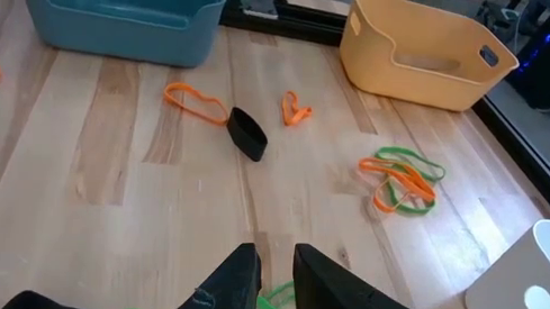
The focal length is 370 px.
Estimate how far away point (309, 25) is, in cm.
52.5
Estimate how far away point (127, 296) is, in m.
0.230
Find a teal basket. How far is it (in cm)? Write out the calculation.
Location: (160, 32)
Edges: (38, 33), (214, 33)
Apparent size = 214 - 38 = 176 px
Actual size ≈ 17.7 cm
Depth = focal length · actual size / apparent size = 370 · 17.7 / 176 = 37.2 cm
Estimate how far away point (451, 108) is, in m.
0.485
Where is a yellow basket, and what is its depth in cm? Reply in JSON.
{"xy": [412, 50], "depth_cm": 54.2}
